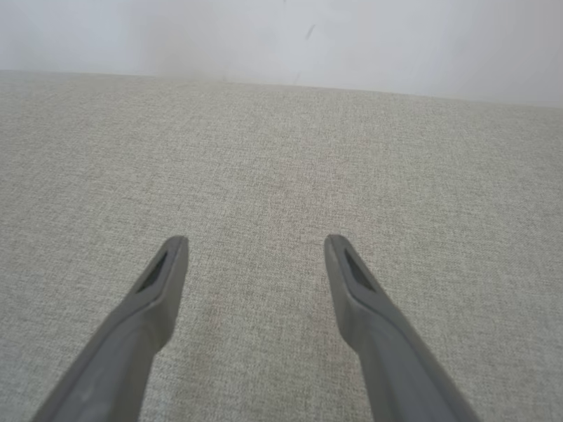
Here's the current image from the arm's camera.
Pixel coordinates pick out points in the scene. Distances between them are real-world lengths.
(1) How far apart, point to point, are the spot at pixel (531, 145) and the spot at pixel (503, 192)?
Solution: Best guess: 7.0 centimeters.
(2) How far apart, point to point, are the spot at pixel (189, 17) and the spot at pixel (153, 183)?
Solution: Best guess: 31.7 centimeters.
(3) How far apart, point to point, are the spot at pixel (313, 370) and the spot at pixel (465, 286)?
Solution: Best guess: 7.9 centimeters.
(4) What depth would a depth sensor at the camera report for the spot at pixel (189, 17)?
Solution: It's roughly 41.6 centimeters from the lens.
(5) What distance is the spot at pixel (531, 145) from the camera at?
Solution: Around 24.0 centimeters.
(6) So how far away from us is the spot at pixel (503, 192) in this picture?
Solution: The spot at pixel (503, 192) sits about 20.0 centimeters away.
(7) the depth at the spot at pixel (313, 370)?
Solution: Its depth is about 13.0 centimeters.
